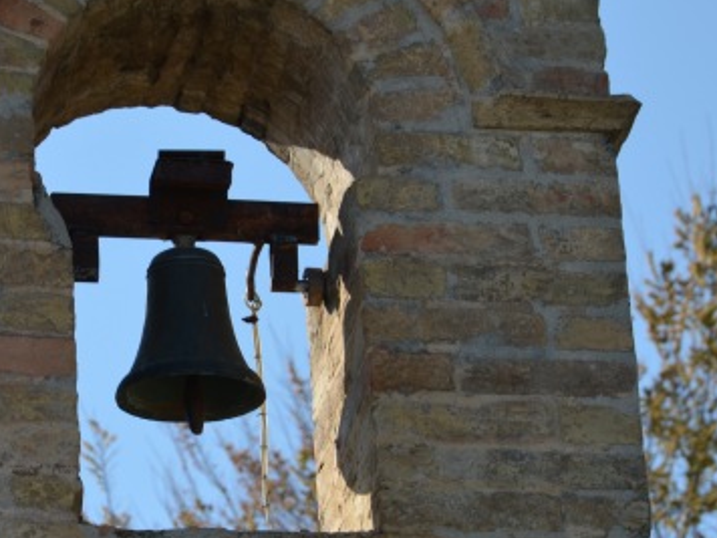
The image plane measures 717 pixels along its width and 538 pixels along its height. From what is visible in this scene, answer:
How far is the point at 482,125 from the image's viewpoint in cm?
1223

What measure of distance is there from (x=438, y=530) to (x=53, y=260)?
1.01m

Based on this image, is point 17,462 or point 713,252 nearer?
point 17,462

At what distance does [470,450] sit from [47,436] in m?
0.91

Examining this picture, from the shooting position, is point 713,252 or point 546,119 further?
point 713,252

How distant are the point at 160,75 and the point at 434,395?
1326mm

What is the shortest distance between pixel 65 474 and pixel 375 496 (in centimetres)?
69

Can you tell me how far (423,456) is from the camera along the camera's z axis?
11696 millimetres

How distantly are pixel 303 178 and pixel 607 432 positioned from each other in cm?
139

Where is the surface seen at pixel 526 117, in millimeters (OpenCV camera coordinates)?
(367, -330, 12250)

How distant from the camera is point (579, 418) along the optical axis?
11845 mm

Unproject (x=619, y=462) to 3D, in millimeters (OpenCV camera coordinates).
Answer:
(548, 407, 11792)

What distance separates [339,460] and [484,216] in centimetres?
64

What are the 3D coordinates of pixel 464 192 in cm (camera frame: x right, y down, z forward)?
(23, -17, 1213)

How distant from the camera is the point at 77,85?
499 inches

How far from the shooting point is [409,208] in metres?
12.1

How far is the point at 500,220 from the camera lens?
12106 mm

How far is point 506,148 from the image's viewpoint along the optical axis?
12.2 metres

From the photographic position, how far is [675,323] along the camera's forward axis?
70.0ft

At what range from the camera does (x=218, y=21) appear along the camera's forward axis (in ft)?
41.1
